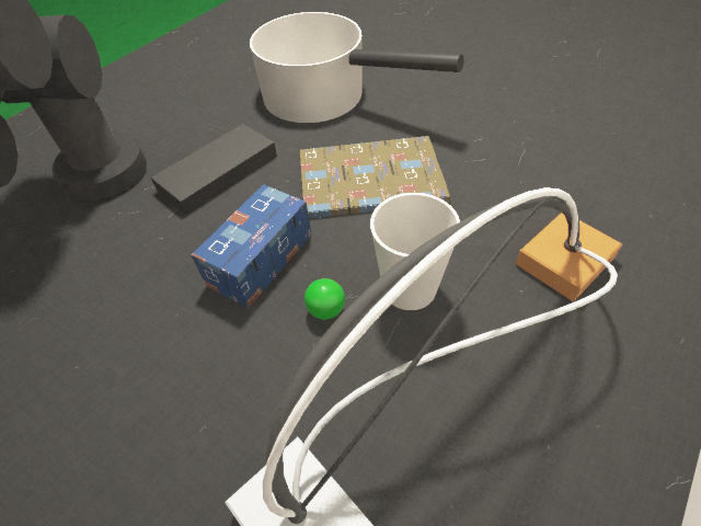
Comparing the pot at x=328, y=79 and the ball at x=324, y=298, the smaller distance from the camera belongs to the ball.
Comparing the book at x=368, y=174 and the cup at x=405, y=235, the smaller distance from the camera belongs to the cup.
Comparing the point at x=426, y=61 and the point at x=698, y=38, the smaller distance from the camera belongs to the point at x=426, y=61.
Comparing the point at x=457, y=283 and the point at x=305, y=55, the smaller distance from the camera belongs to the point at x=457, y=283.
Comparing the point at x=319, y=378 and the point at x=172, y=239, the smaller distance from the camera belongs to the point at x=319, y=378.
As far as I can tell, the point at x=364, y=194 is 61 centimetres from the camera.
